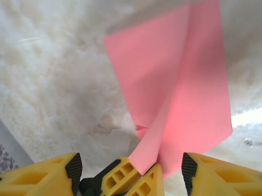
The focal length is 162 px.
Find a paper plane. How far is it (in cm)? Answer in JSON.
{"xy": [184, 90], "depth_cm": 13.6}
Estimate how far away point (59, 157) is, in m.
0.083
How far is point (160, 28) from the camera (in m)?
0.124
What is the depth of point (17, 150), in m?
0.598
